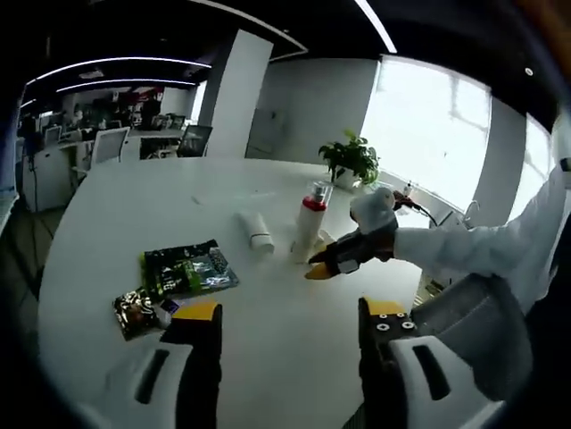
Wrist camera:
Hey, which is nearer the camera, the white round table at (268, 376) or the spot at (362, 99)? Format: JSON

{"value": "white round table at (268, 376)"}

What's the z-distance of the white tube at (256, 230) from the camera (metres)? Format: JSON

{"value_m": 0.406}

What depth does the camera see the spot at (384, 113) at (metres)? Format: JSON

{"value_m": 2.163}

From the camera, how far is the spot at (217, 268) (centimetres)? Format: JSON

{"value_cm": 29.8}

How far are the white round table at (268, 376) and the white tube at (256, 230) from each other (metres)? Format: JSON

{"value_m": 0.296}

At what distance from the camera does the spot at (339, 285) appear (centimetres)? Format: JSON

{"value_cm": 33.8}

